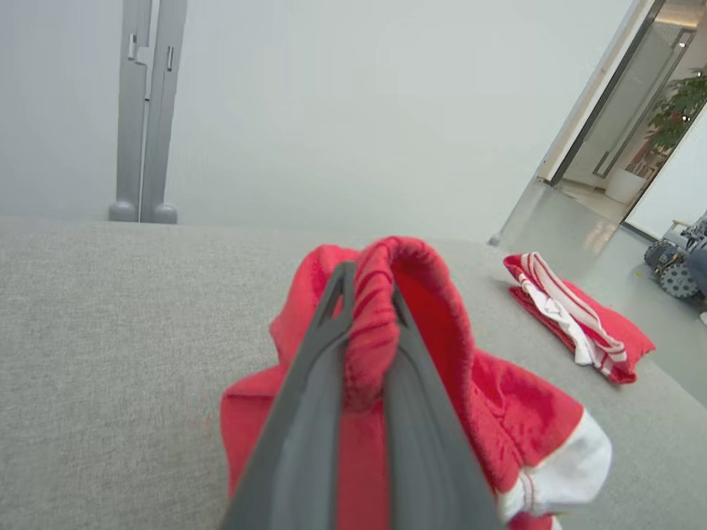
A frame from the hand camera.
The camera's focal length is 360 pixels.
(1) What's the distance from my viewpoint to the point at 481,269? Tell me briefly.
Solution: About 21.2 inches from the camera.
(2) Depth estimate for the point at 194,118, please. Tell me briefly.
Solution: Close to 23.0 inches.
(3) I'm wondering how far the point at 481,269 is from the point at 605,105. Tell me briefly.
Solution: Best guess: 167.7 inches.
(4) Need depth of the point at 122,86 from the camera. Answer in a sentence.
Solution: It's about 20.2 inches away.
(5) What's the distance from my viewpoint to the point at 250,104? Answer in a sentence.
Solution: It's roughly 23.9 inches from the lens.
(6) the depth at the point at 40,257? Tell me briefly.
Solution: Maybe 10.7 inches.
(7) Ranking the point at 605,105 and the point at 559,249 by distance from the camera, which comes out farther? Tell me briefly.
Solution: Farther: the point at 605,105
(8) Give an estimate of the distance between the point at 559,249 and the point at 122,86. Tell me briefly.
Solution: Roughly 103.6 inches in a straight line.
